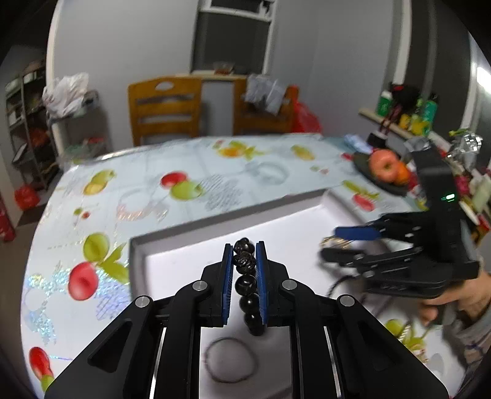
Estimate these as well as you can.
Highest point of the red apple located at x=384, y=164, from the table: 3.7 inches
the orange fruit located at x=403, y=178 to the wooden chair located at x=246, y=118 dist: 36.0 inches
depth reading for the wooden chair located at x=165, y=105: 33.7 inches
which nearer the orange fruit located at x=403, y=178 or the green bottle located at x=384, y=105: The orange fruit
